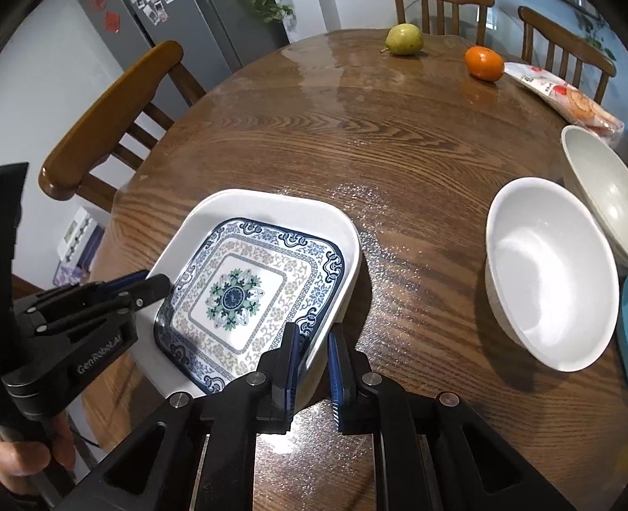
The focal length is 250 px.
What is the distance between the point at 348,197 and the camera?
192mm

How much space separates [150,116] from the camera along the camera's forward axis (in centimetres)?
39.8

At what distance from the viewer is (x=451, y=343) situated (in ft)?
0.431

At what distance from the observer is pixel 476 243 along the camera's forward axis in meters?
0.153

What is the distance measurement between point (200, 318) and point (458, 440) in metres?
0.165

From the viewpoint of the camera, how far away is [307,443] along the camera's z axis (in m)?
0.123

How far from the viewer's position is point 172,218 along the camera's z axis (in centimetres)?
23.1

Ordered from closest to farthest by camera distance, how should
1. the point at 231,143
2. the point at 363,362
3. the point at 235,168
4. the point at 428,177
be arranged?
the point at 363,362, the point at 428,177, the point at 235,168, the point at 231,143

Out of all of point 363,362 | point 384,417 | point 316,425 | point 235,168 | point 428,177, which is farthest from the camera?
point 235,168

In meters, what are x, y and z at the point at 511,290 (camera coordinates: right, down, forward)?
(0.132, 0.022, 0.130)

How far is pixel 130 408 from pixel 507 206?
1.076 ft

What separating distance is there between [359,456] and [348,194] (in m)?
0.183

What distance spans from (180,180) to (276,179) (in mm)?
128

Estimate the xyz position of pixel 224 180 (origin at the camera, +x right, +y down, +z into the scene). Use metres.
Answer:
(-0.090, -0.076, 0.235)

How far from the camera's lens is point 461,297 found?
0.464ft

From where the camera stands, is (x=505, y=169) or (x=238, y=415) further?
(x=505, y=169)

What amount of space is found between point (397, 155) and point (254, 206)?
0.421 ft

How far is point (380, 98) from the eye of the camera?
245 mm

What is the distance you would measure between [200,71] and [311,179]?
1198 millimetres

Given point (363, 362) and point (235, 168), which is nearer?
point (363, 362)

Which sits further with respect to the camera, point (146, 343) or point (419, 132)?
point (419, 132)

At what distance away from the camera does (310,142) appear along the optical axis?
23.1 centimetres

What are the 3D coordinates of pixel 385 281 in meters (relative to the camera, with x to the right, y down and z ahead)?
(0.046, 0.017, 0.158)
